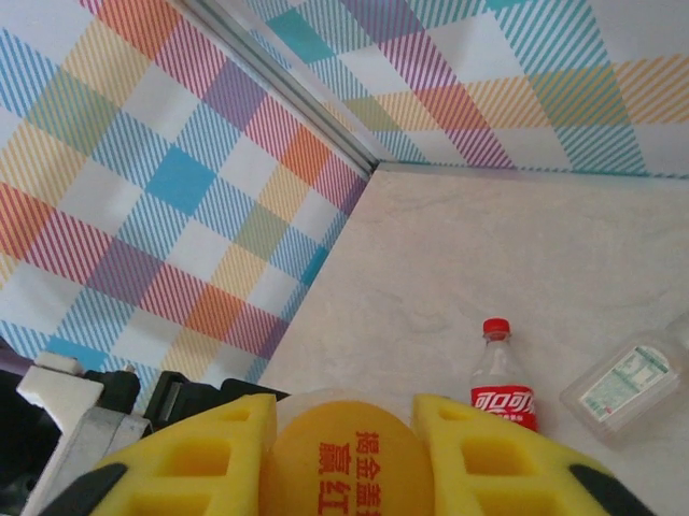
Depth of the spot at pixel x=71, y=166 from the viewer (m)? approximately 0.60 m
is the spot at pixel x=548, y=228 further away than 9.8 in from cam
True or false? true
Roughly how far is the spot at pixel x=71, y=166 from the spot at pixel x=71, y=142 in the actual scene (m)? approximately 0.03 m
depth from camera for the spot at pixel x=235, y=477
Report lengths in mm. approximately 60 mm
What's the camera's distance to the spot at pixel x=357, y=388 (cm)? approximately 64 cm
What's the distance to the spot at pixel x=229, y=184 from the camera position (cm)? approximately 75 cm
